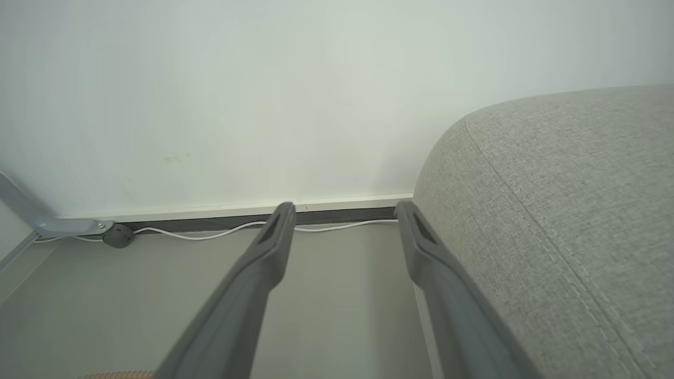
closest between the spot at pixel (255, 217) and the spot at pixel (161, 46)	the spot at pixel (161, 46)
the spot at pixel (353, 339) / the spot at pixel (576, 206) distance	34.3 cm
more remote of the spot at pixel (599, 261) and the spot at pixel (353, 339)	the spot at pixel (353, 339)
the spot at pixel (108, 288) / the spot at pixel (599, 261) distance	71.4 cm
